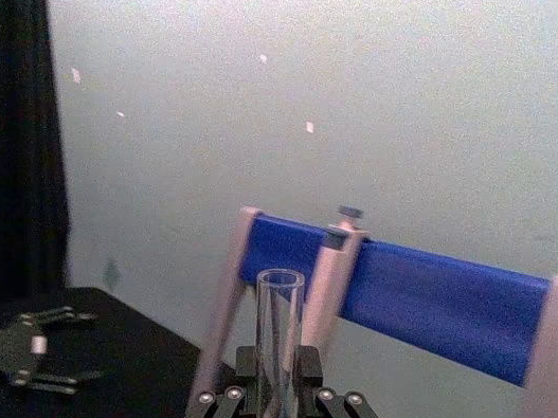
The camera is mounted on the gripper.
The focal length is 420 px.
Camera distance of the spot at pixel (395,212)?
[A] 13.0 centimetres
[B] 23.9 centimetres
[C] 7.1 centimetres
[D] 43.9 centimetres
D
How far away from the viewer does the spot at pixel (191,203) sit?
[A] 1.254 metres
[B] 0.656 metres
B
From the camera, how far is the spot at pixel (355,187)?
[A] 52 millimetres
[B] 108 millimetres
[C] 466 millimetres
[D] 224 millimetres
C
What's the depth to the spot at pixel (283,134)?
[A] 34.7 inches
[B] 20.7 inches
B
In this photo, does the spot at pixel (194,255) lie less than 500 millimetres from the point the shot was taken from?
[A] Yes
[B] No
B
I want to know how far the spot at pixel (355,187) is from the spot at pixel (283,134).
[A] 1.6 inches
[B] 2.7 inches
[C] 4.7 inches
C
